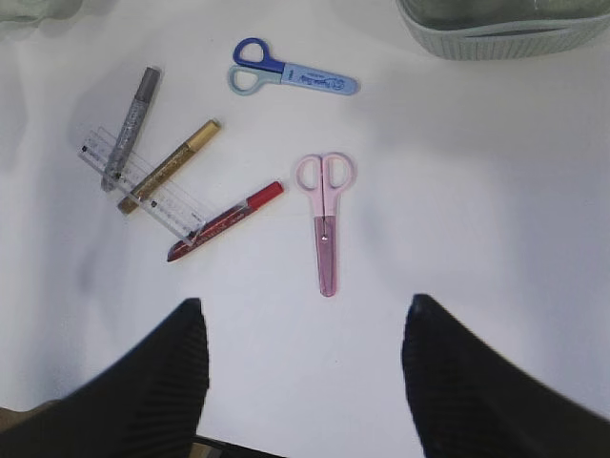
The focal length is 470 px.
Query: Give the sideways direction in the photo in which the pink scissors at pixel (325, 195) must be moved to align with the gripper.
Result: left
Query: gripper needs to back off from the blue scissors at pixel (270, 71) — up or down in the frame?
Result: down
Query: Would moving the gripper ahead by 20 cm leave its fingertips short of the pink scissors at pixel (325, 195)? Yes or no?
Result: yes
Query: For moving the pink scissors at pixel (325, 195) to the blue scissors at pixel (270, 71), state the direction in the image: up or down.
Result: up
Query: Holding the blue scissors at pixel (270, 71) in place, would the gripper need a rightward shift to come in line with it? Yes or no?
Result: no
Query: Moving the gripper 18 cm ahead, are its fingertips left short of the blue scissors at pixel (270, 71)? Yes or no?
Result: yes
